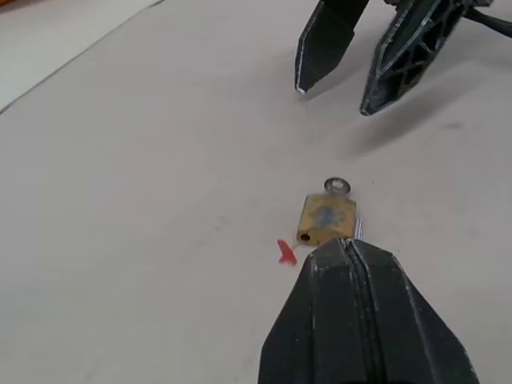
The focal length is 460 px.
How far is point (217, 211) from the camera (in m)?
0.206
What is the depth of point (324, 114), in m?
0.255
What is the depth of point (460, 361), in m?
0.064
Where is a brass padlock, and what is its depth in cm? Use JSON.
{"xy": [329, 213], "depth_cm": 18.7}
